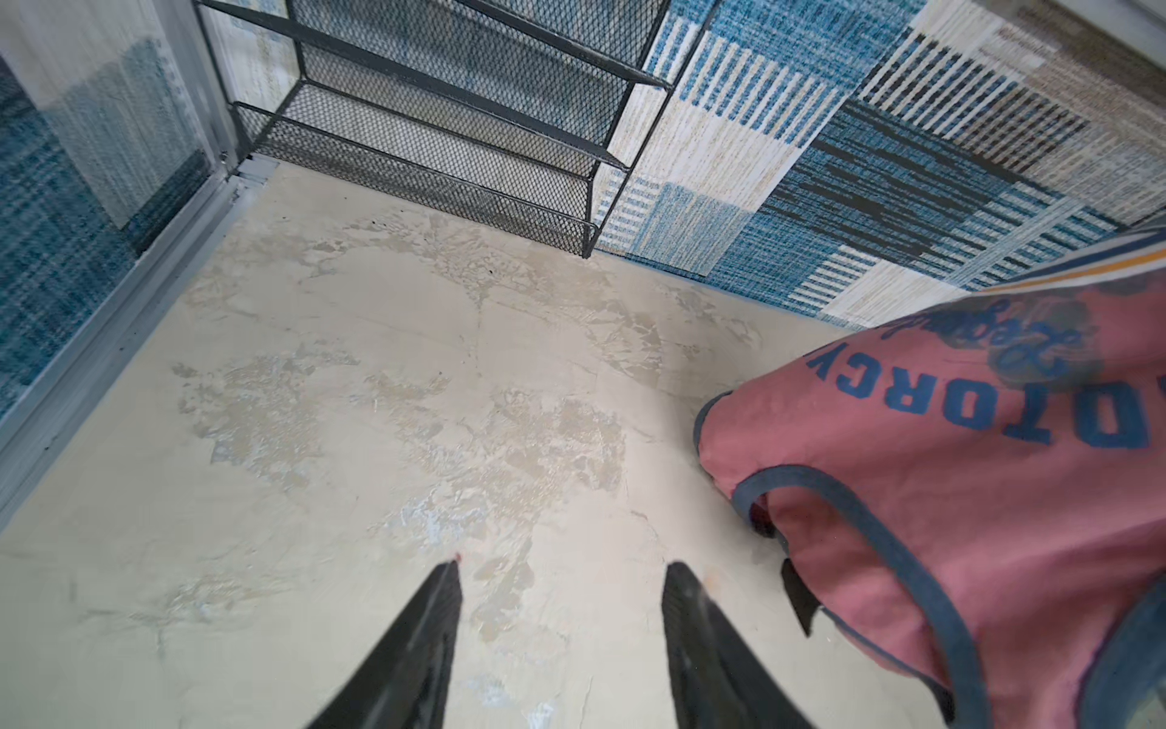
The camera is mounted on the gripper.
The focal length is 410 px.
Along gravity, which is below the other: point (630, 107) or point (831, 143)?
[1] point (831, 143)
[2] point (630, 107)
[2] point (630, 107)
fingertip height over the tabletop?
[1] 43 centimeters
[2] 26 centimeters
[2] 26 centimeters
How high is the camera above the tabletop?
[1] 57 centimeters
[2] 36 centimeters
[2] 36 centimeters
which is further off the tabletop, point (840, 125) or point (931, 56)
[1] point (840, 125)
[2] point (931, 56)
[2] point (931, 56)
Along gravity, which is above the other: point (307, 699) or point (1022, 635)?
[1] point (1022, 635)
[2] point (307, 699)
[1] point (1022, 635)
